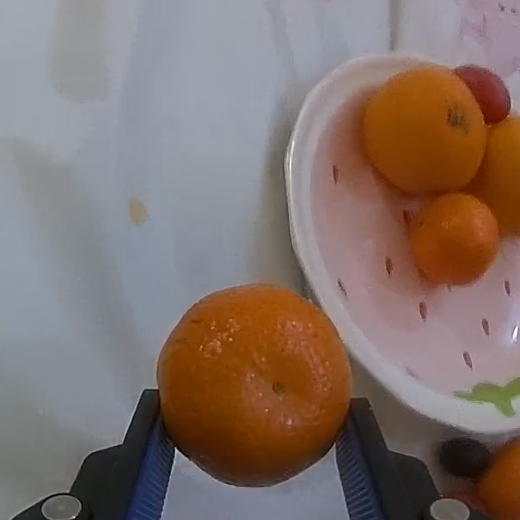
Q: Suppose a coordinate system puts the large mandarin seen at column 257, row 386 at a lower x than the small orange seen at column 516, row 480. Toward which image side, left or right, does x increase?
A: right
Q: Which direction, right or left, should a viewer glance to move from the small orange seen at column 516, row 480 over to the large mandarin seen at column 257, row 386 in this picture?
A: left
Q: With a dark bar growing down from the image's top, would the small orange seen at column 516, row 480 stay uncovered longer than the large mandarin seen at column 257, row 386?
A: yes
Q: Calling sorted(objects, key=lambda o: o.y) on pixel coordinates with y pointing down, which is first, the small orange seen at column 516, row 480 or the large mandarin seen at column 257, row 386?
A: the large mandarin
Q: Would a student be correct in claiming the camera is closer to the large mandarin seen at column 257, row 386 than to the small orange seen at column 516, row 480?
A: yes
